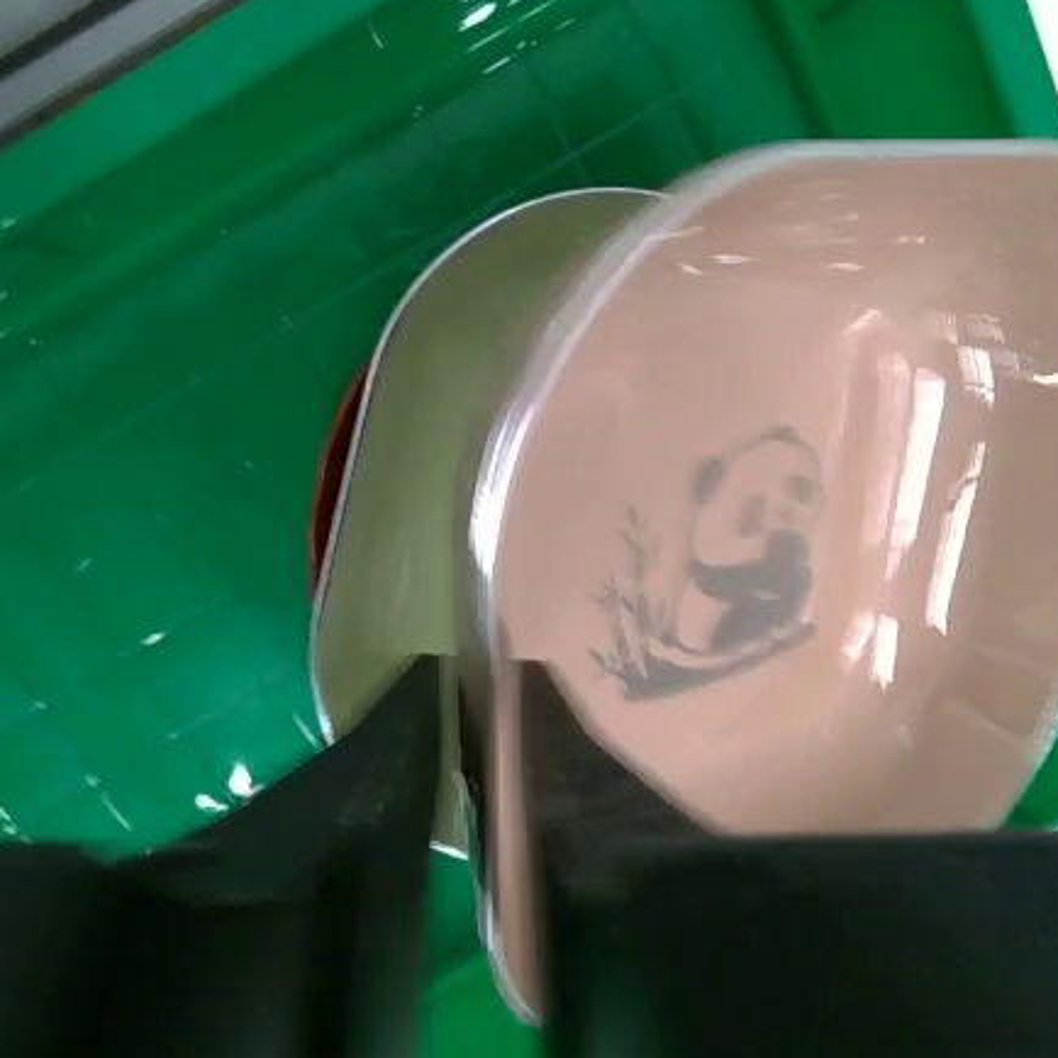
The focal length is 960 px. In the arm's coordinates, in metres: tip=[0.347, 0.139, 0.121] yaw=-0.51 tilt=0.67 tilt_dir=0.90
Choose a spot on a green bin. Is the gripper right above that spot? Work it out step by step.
Green bin: at (28, 422)
Going straight down, the gripper lands at: (457, 604)
Offset right in the picture: about -0.100 m
Offset up in the picture: about 0.033 m
Picture right, in the arm's axes = (cos(yaw), sin(yaw)) = (cos(-0.51), sin(-0.51)) = (0.873, -0.488)
Picture up, in the arm's axes = (-sin(yaw), cos(yaw)) = (0.488, 0.873)
Move = offset right * picture right + offset up * picture up = -0.100 * (0.873, -0.488) + 0.033 * (0.488, 0.873) = (-0.071, 0.078) m
Goal = tip + move = (0.347, 0.139) + (-0.071, 0.078) = (0.276, 0.217) m
Distance to move = sqrt((-0.071)^2 + 0.078^2) = 0.105 m
Lined up (within 0.02 m)? 0.105 >= 0.02, so no
